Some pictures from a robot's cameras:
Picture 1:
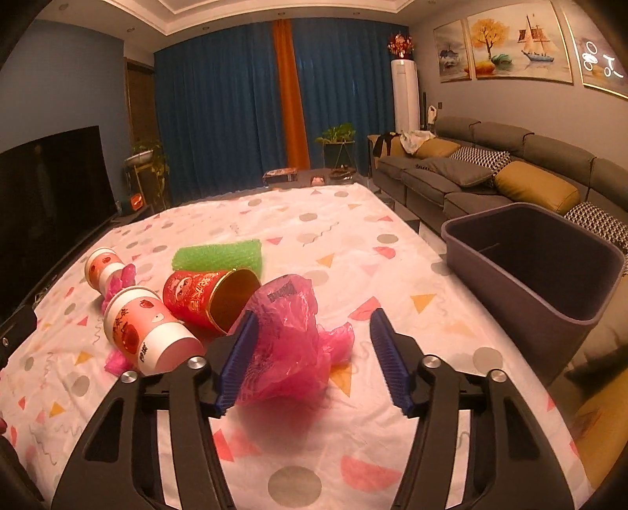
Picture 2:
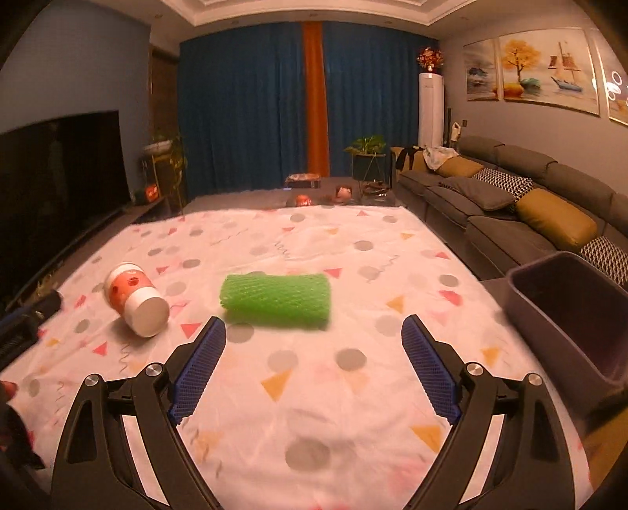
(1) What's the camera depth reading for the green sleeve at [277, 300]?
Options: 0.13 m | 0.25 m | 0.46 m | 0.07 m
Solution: 0.25 m
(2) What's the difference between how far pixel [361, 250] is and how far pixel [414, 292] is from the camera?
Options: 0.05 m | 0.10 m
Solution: 0.10 m
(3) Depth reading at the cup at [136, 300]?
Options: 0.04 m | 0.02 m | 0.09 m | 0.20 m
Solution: 0.20 m
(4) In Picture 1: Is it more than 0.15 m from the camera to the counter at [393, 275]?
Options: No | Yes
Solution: Yes
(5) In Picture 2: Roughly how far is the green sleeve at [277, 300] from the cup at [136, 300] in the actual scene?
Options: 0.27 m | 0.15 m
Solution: 0.15 m
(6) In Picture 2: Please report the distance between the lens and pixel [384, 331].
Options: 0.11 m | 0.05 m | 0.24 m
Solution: 0.24 m
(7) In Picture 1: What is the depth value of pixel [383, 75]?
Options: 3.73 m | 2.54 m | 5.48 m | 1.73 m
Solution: 2.54 m
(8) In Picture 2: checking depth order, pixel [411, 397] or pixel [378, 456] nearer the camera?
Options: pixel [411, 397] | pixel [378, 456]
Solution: pixel [378, 456]
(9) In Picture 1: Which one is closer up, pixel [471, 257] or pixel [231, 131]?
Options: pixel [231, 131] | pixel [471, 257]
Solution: pixel [471, 257]
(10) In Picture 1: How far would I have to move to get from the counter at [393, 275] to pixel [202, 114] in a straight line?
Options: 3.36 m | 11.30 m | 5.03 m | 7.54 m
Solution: 3.36 m
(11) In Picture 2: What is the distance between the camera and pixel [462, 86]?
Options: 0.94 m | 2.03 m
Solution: 2.03 m
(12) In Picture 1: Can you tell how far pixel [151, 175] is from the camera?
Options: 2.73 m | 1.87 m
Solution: 1.87 m
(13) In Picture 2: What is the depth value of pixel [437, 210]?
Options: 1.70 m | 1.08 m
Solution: 1.70 m
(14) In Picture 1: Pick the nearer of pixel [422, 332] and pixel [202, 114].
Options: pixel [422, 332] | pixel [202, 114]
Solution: pixel [422, 332]
